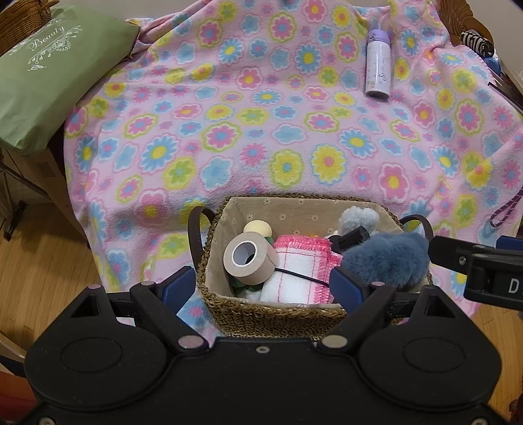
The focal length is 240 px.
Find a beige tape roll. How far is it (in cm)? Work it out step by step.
Pixel: (249, 257)
Edge pixels: (231, 240), (268, 277)
Size in the image = sqrt((268 - 231)^2 + (277 - 240)^2) = 52 px
Physical size: about 5.3 cm
Depth = focal length * physical size / size in the image = 240 * 5.3 / 52 = 24.5 cm
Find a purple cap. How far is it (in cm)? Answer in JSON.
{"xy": [375, 34], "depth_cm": 44.0}
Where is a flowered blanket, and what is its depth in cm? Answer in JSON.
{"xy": [242, 96], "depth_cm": 48.7}
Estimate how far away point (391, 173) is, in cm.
34.6
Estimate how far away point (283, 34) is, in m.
0.464
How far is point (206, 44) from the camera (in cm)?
48.1
